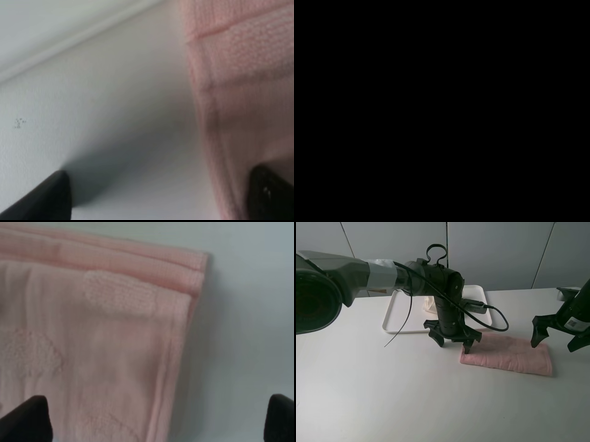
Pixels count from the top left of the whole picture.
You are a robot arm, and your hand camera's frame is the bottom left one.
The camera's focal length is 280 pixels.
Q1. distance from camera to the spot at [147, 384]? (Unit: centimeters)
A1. The depth is 15.8 centimeters.

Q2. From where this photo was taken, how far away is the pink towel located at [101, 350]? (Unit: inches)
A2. I'd estimate 6.1 inches.

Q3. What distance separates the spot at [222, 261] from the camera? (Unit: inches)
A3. Its depth is about 5.7 inches.

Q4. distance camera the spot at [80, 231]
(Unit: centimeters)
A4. Maybe 14.9 centimeters.

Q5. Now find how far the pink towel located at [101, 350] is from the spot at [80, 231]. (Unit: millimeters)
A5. I get 65 millimeters.

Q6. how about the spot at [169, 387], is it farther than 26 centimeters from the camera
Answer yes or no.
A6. No

